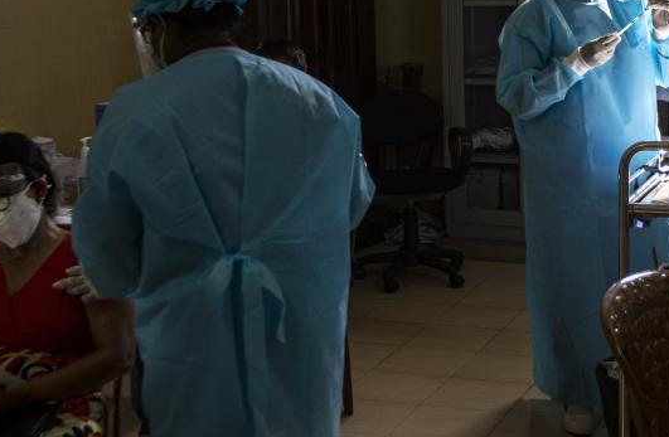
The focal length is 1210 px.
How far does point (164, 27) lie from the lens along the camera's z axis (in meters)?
2.22

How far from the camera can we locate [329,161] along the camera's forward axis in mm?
2155

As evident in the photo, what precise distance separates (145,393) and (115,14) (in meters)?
2.93

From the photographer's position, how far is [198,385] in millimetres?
2113

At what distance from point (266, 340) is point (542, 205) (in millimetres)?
1573

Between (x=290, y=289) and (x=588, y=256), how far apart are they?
156 cm

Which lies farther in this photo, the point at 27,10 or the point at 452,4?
the point at 452,4

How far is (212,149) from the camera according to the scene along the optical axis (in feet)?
6.77

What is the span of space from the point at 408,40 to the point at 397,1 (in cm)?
20

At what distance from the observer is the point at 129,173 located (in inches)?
80.7

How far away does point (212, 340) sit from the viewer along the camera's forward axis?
210 centimetres

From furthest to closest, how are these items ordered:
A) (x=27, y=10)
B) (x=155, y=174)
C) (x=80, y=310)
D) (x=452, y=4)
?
(x=452, y=4)
(x=27, y=10)
(x=80, y=310)
(x=155, y=174)

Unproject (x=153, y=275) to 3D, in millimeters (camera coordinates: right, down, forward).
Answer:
(-310, 97, 2121)

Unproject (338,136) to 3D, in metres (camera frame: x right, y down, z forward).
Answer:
(0.01, -0.15, 2.17)

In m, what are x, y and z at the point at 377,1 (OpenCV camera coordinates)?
(0.22, -1.09, 6.09)

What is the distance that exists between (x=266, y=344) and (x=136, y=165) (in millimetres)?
383

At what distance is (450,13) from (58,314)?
3399mm

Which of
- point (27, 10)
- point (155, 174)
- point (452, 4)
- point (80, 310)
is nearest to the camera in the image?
point (155, 174)

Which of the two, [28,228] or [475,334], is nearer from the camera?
[28,228]

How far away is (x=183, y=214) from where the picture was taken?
6.74 feet

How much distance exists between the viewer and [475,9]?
5.59m

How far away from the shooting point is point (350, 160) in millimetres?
2218

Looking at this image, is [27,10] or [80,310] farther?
[27,10]
